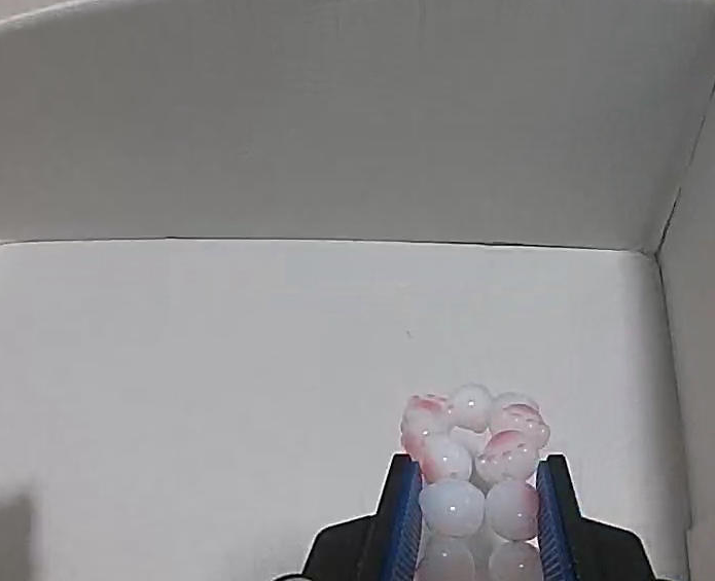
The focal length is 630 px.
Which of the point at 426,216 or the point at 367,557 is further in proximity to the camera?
the point at 426,216

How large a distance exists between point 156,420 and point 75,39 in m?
0.138

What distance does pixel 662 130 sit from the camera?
0.187 metres

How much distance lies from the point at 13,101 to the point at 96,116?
0.039 metres

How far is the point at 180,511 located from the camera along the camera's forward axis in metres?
0.204

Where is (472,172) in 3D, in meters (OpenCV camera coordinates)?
(0.040, -0.042, 0.219)

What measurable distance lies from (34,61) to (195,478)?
0.160 metres

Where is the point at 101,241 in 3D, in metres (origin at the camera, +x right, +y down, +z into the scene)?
(-0.122, -0.024, 0.283)

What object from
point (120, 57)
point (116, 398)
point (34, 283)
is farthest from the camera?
point (34, 283)

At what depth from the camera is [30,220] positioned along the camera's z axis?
0.909 ft

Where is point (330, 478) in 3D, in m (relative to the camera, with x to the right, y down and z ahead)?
(-0.010, 0.061, 0.203)

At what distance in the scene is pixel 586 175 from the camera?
21.0 cm

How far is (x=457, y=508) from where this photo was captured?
0.116 m

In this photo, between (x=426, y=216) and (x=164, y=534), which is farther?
(x=426, y=216)

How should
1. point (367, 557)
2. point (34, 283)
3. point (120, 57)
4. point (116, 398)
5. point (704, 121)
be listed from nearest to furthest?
point (367, 557)
point (704, 121)
point (120, 57)
point (116, 398)
point (34, 283)

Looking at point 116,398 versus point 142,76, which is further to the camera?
point 116,398

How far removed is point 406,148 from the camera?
21.6cm

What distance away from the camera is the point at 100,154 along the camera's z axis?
236mm

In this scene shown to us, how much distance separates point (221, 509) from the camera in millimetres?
202

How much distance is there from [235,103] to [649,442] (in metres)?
0.182

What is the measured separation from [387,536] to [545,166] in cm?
15.6

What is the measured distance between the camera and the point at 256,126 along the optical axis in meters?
0.217

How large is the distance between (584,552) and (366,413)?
0.442 ft
